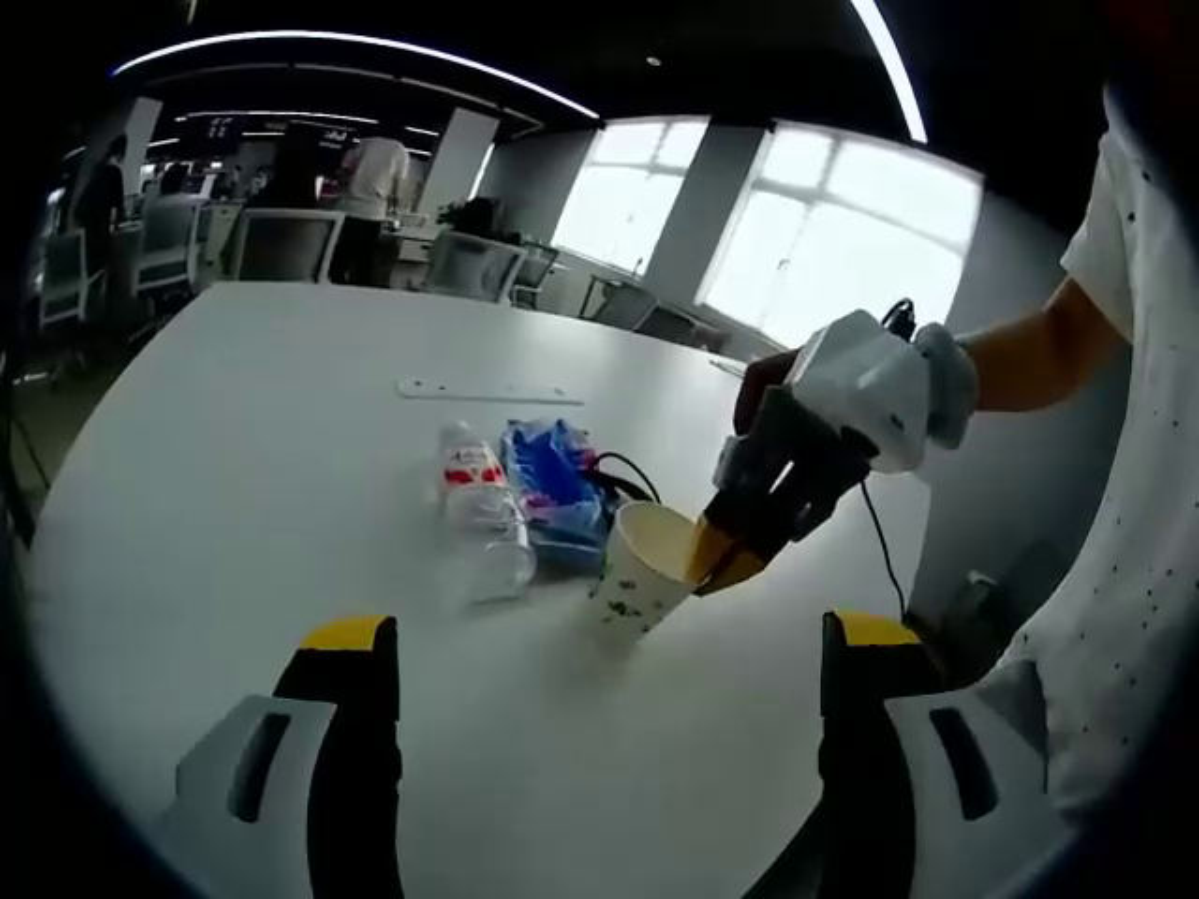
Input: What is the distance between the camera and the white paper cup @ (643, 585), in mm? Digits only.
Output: 221
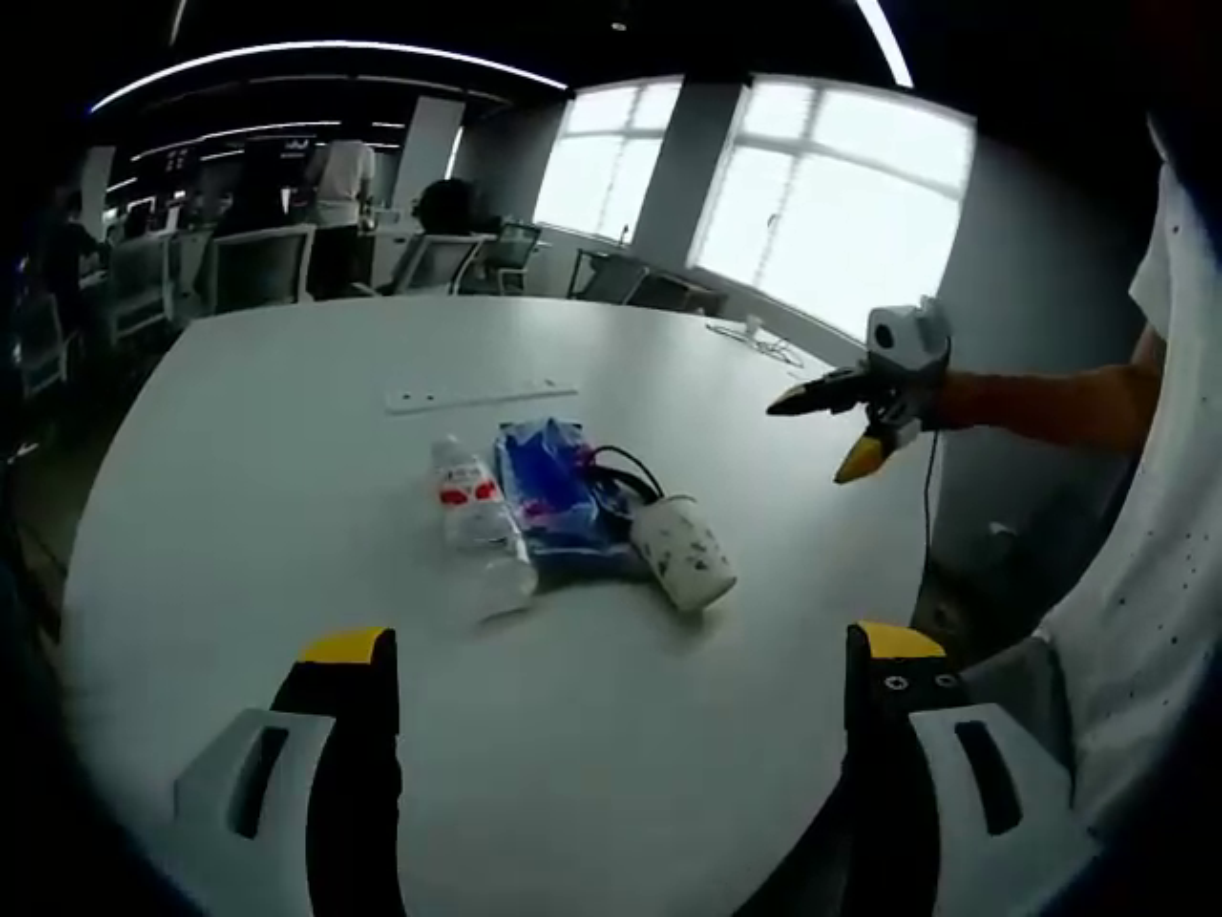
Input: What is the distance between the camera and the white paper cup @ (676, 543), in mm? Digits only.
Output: 308
